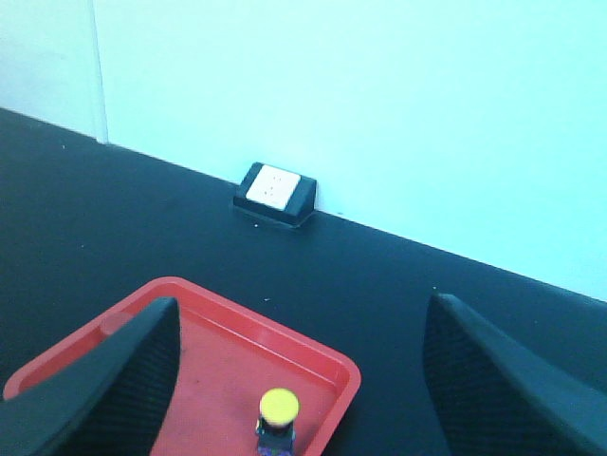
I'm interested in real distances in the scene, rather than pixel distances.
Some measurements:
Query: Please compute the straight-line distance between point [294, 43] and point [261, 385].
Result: 58.4 cm
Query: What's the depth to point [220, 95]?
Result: 96.6 cm
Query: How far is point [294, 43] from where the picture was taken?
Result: 84.6 cm
